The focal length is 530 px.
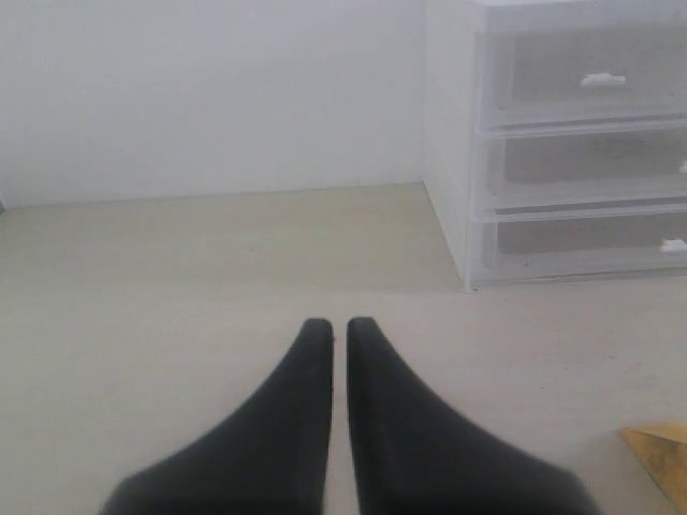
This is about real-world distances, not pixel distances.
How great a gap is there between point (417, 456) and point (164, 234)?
1.966 ft

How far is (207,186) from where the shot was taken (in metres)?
0.703

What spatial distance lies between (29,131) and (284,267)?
0.391 m

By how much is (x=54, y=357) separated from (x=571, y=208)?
0.449 metres

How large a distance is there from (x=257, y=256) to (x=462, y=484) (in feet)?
1.689

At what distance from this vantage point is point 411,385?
8.5cm

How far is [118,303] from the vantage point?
19.78 inches

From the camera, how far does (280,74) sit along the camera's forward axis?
63.1 cm

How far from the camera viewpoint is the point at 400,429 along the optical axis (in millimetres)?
70

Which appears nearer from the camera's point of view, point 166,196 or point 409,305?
point 409,305

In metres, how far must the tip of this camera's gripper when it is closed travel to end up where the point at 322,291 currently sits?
0.377

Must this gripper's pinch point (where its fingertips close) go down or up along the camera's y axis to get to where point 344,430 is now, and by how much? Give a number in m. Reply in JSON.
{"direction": "down", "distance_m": 0.099}

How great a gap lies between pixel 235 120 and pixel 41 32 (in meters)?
0.233

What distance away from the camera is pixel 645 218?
451 millimetres

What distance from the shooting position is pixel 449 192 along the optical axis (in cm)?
52.4

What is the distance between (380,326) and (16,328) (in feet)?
1.067

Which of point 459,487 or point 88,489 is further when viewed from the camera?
point 88,489

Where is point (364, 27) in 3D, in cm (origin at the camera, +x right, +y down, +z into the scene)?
(2.6, -23.5, 60.5)

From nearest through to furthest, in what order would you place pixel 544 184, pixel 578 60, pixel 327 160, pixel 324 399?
pixel 324 399, pixel 578 60, pixel 544 184, pixel 327 160

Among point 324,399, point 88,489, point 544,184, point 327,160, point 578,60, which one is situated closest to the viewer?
point 324,399

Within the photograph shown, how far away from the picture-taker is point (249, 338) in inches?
17.43

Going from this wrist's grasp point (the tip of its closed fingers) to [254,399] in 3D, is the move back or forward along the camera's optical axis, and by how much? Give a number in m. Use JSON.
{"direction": "back", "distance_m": 0.041}

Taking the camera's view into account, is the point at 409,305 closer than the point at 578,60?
No

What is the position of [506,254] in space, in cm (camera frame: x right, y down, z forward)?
(14.7, 1.9, 47.4)

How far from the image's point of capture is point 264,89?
0.639 metres

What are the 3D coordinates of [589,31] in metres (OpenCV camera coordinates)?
(0.174, -0.141, 0.373)

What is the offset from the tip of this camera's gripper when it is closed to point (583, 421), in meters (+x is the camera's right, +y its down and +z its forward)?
(0.155, 0.089, 0.226)
